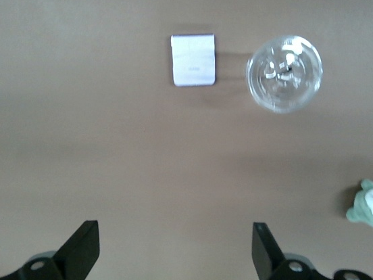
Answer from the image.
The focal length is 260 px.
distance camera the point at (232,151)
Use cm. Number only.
52.0
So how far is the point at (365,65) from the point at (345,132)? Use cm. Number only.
12.9
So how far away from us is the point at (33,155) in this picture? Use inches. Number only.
21.0
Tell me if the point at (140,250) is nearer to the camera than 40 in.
Yes
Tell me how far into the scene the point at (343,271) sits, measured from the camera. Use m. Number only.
0.098
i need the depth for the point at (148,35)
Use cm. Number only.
46.1
